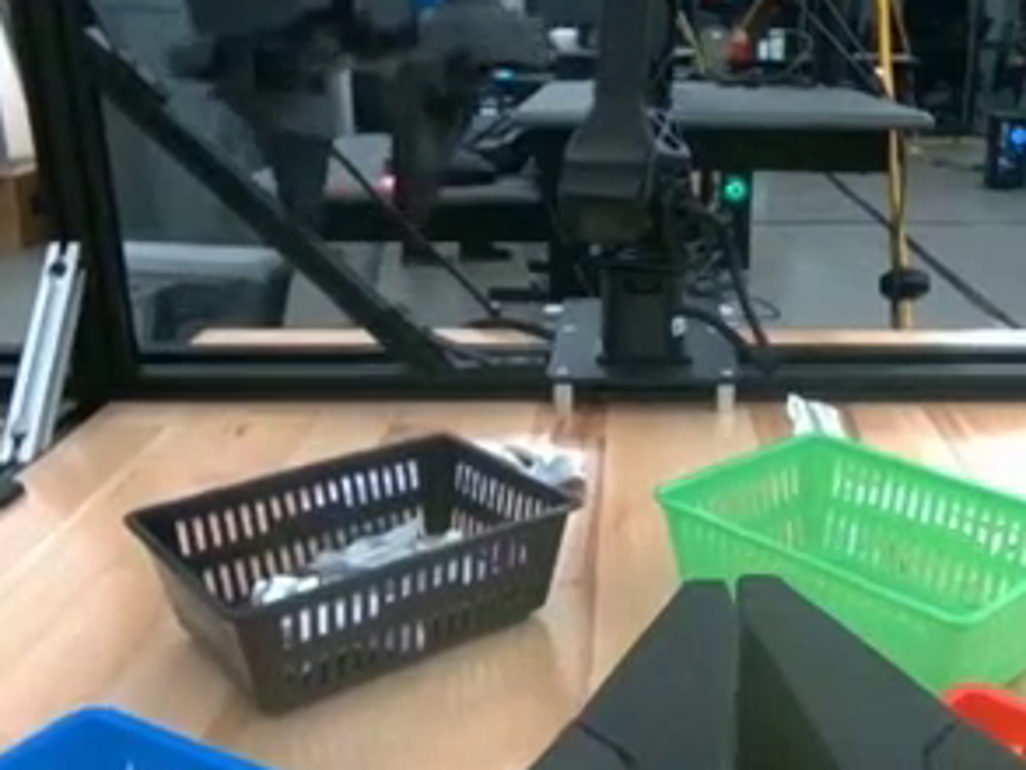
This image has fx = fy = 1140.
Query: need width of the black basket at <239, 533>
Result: 0.154 m
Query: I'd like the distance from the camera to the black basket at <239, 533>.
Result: It's 0.491 m away.
